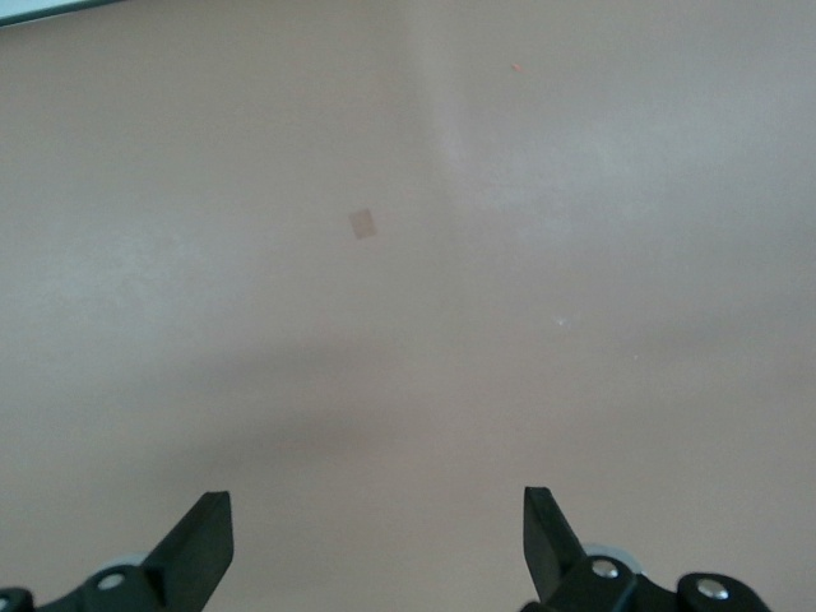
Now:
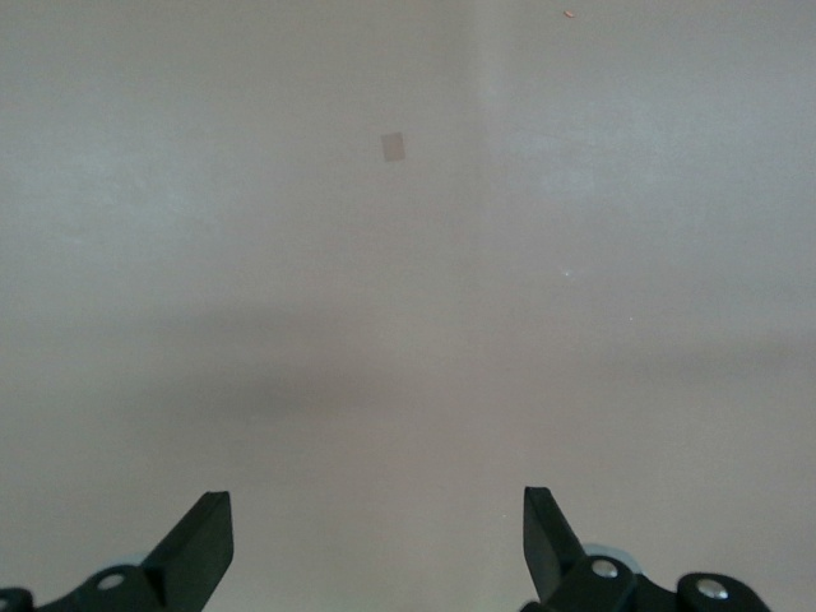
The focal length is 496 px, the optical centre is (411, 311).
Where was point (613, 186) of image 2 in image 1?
[593, 227]
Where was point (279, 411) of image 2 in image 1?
[288, 508]
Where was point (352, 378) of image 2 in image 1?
[358, 462]
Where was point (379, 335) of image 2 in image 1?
[379, 415]
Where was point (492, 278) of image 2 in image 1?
[485, 339]
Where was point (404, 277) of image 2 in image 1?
[395, 351]
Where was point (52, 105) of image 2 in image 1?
[21, 236]
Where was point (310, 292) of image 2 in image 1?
[301, 382]
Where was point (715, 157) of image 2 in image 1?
[691, 181]
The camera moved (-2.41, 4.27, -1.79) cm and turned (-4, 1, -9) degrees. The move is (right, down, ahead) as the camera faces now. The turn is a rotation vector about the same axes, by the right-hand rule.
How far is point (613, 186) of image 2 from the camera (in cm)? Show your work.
Same point in image 1: (593, 227)
Lens distortion: small
With the camera's turn undone = (593, 227) rotated by (4, -1, 9) degrees = (599, 221)
Disparity in y = 221 − 186 = 35 px
Pixels from centre = 221 − 311 = -90 px
Depth = (focal length × move down − pixels from centre × move ahead) ÷ disparity = (496 × 4.27 − (-90) × (-1.79)) ÷ 35 = (2117.92 − 161.1) ÷ 35 = 1956.82 ÷ 35 = 55.9 cm
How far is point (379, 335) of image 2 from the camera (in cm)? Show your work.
Same point in image 1: (379, 415)
Lens distortion: small
With the camera's turn undone = (379, 415) rotated by (4, -1, 9) degrees = (358, 373)
Disparity in y = 373 − 335 = 38 px
Pixels from centre = 373 − 311 = 62 px
Depth = (focal length × move down − pixels from centre × move ahead) ÷ disparity = (496 × 4.27 − 62 × (-1.79)) ÷ 38 = (2117.92 − (-110.98)) ÷ 38 = 2228.9 ÷ 38 = 58.7 cm
